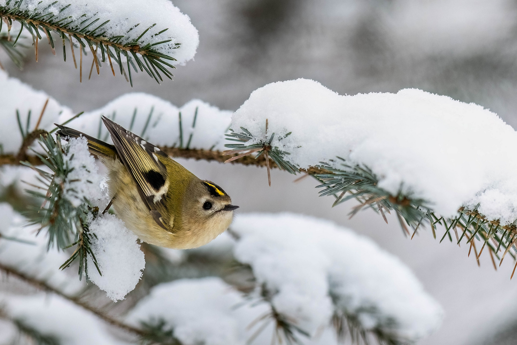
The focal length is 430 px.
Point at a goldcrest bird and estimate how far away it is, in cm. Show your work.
Pixel: (158, 192)
Edge pixels: (59, 126), (215, 236)
Size in the image = sqrt((215 - 59)^2 + (236 - 126)^2) = 191 px
Physical size: about 9.3 cm
Distance from the camera = focal length * physical size / size in the image = 430 * 9.3 / 191 = 20.9 cm
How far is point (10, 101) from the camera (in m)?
0.196
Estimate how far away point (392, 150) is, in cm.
13.1
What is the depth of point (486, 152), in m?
0.146
